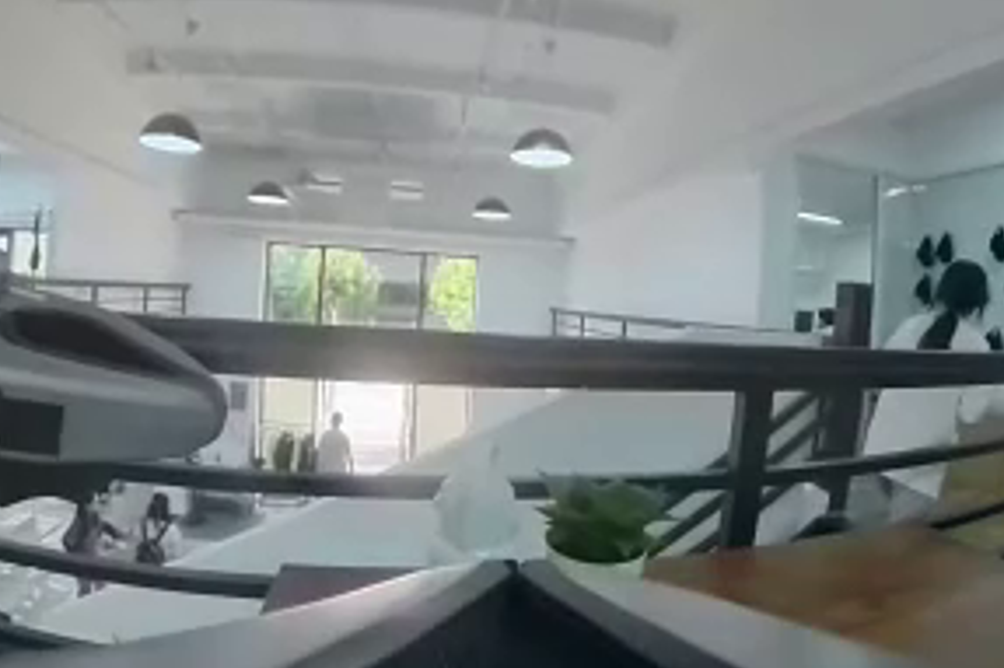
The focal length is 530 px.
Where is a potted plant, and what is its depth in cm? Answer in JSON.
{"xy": [596, 522], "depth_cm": 48.5}
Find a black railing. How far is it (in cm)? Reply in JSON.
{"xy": [830, 379], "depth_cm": 89.5}
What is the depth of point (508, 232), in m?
6.339
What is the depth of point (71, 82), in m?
4.208
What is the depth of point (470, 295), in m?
6.234
